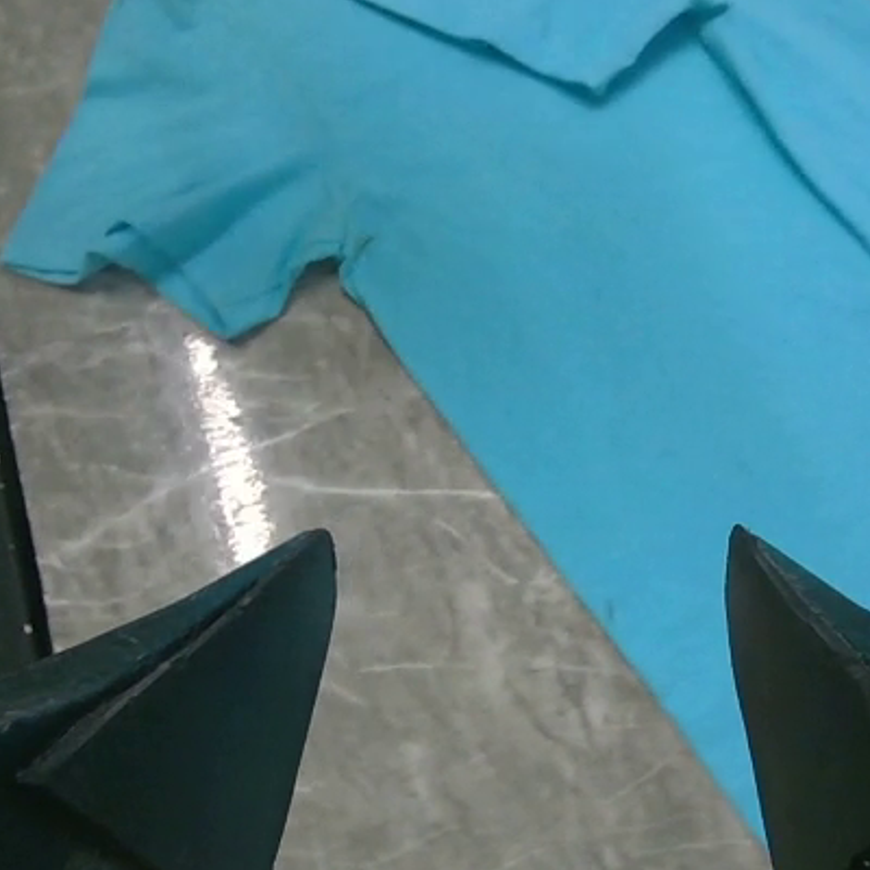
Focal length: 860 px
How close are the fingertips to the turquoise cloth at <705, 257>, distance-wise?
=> 11.8in
